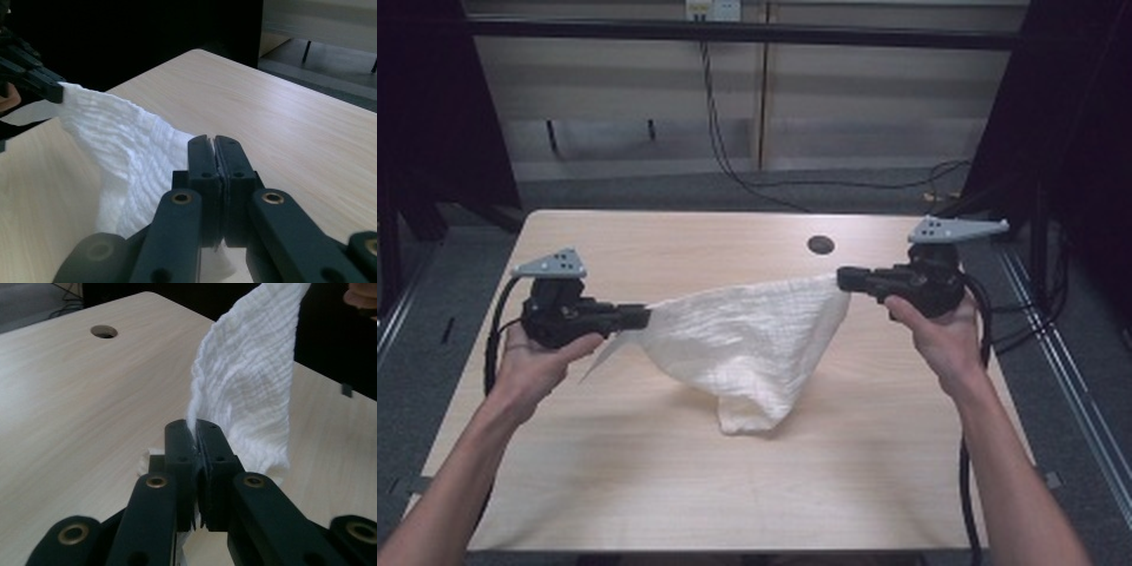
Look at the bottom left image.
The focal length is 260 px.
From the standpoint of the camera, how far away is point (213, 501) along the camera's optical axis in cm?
7.7

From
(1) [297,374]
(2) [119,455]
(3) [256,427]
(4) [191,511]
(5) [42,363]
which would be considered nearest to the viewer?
(4) [191,511]

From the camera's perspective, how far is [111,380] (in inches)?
14.54

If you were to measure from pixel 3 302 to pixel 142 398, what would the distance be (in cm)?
170.3

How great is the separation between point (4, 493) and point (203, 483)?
0.748 feet

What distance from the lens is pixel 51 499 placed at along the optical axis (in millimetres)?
230

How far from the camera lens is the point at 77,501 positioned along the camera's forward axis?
0.24 metres

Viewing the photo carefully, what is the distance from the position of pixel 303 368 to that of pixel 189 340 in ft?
0.81

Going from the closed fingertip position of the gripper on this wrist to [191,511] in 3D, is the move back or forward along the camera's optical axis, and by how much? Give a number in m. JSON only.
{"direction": "back", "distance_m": 0.034}

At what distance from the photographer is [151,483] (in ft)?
0.23

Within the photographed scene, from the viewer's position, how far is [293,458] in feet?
1.18

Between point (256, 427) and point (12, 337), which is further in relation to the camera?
point (12, 337)

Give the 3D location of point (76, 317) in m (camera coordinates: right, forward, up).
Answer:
(-0.213, 0.463, 0.202)

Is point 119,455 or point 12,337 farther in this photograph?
point 12,337

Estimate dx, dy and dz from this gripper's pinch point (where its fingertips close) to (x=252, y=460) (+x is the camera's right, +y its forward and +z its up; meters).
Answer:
(0.042, 0.060, -0.017)

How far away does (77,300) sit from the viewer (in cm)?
182.0

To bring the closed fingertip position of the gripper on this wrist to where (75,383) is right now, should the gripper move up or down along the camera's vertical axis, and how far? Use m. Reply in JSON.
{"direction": "up", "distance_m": 0.063}

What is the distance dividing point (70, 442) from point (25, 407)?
0.08 metres

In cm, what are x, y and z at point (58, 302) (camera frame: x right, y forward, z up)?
(-90.6, 168.8, 85.1)

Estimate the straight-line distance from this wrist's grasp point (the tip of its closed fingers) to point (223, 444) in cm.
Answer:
2.7

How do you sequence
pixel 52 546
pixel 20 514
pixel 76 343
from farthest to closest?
1. pixel 76 343
2. pixel 20 514
3. pixel 52 546

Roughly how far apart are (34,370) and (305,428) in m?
0.41

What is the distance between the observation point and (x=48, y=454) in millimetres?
260

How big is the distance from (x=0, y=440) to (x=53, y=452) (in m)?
0.06

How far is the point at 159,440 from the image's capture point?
0.32m

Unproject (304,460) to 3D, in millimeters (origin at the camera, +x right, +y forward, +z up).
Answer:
(157, 363, -49)
